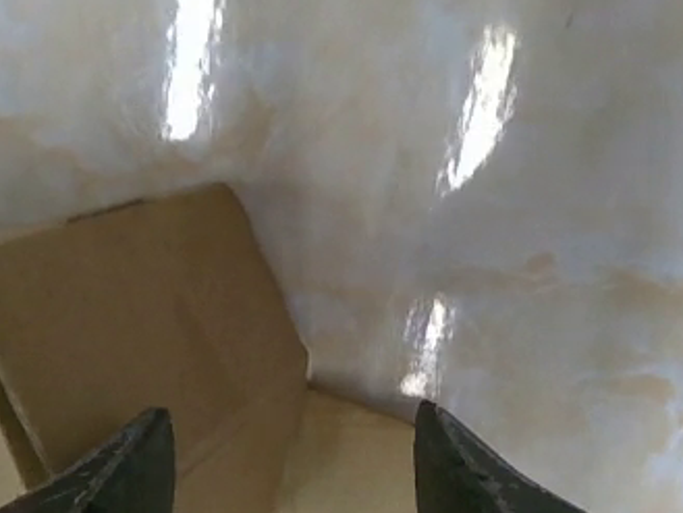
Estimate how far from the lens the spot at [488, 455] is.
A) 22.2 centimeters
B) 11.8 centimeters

B

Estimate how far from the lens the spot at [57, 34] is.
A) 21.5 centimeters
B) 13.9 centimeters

A

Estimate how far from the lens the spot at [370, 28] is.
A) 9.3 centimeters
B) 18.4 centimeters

B

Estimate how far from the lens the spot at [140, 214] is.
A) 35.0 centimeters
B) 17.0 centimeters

B

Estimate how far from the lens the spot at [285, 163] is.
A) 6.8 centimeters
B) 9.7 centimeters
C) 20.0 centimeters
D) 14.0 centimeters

C

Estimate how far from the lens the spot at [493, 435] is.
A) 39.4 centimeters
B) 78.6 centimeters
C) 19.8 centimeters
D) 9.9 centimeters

C

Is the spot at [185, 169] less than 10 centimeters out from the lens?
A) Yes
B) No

B

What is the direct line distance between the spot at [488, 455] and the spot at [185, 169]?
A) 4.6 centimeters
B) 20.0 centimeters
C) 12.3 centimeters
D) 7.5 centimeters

C

